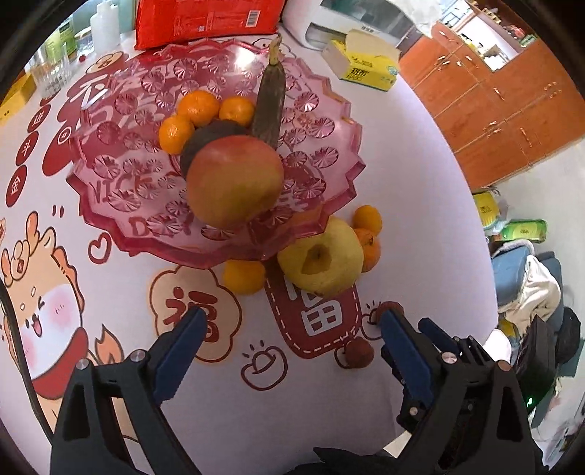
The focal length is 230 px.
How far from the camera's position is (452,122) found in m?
1.226

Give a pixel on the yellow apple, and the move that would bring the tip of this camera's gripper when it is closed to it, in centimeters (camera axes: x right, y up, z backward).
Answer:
(321,261), offset (2.3, 2.5, -3.8)

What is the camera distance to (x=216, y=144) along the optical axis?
0.123 metres

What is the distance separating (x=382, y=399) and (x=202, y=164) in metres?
0.305

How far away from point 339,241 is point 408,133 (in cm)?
35.3

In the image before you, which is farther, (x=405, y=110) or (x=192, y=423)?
(x=405, y=110)

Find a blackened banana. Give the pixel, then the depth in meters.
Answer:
[270, 105], 0.198 meters

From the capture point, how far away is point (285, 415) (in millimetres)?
177

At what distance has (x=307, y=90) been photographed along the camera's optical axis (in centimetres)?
21.8

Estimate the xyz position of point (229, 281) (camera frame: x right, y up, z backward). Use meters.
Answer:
(-0.049, -0.027, -0.174)

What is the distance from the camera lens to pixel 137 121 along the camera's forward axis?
16.8cm

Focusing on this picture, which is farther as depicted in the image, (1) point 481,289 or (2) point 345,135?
(1) point 481,289

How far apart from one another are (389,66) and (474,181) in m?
1.505

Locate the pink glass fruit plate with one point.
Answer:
(109, 190)

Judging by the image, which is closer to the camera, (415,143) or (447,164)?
(415,143)

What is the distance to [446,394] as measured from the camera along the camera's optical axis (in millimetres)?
47

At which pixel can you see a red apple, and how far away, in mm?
(234,180), 118 mm

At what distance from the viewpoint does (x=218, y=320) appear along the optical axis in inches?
7.18

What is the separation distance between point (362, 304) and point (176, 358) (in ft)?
0.666

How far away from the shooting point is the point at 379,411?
210mm

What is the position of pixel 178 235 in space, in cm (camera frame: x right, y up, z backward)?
(-7.3, 0.8, -13.4)
